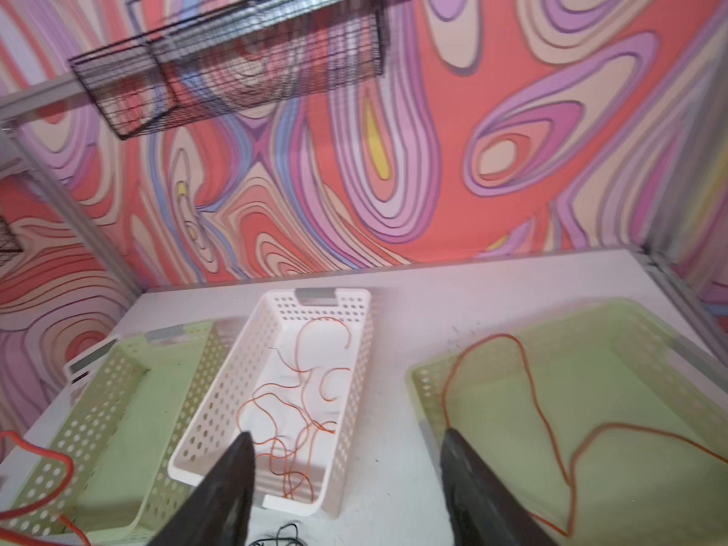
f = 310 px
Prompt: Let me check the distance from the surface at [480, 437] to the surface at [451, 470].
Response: The distance of the surface at [480, 437] from the surface at [451, 470] is about 35.8 cm.

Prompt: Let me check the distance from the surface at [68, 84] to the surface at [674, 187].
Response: The distance of the surface at [68, 84] from the surface at [674, 187] is about 103.5 cm.

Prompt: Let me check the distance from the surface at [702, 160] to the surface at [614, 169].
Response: The distance of the surface at [702, 160] from the surface at [614, 169] is about 9.7 cm.

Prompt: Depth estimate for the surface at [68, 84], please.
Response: The surface at [68, 84] has a depth from the camera of 50.4 cm.

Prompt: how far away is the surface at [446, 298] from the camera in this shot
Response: The z-distance from the camera to the surface at [446, 298] is 57.4 cm.

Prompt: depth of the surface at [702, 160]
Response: Seen from the camera, the surface at [702, 160] lies at a depth of 48.2 cm.

